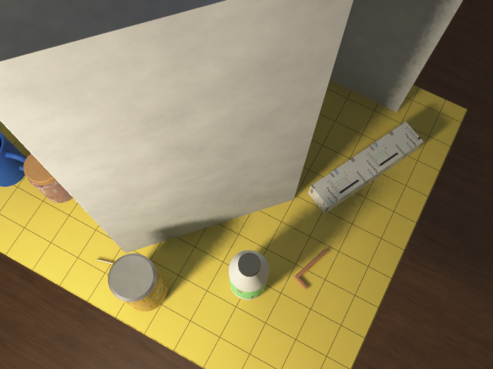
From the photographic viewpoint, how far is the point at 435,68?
1853 millimetres

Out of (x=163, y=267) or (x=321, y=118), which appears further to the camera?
(x=321, y=118)

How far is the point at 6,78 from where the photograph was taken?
0.370m

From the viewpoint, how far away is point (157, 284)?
0.745m

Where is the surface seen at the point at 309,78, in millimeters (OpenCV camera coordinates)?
(60, -101, 515)

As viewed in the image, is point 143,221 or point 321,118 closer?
point 143,221

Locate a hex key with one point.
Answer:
(308, 267)

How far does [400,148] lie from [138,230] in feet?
1.440

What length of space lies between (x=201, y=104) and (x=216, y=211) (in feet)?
1.113

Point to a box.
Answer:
(364, 167)

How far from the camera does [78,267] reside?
33.62 inches

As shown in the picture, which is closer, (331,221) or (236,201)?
(236,201)

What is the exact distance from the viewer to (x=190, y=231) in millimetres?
866

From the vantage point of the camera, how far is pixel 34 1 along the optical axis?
0.368 meters

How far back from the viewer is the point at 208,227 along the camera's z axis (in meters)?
0.878

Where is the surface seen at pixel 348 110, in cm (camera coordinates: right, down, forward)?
(17.9, -13.0, 95.1)

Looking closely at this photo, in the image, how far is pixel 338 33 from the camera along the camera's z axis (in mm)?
457

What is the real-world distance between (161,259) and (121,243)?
8.1 centimetres

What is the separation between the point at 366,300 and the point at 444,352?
0.850 metres
